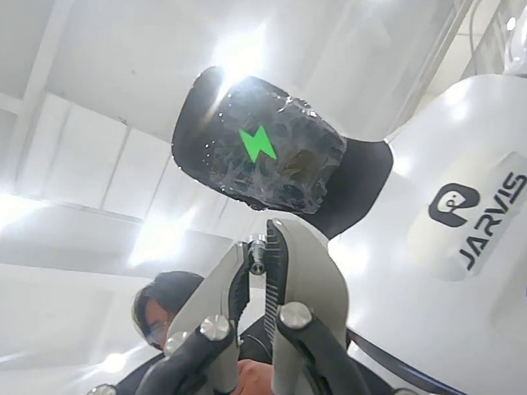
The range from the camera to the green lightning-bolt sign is 37.1 cm.
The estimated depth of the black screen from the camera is 37.9 cm.
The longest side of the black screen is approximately 22.3 cm.
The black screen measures 15.6 cm across.
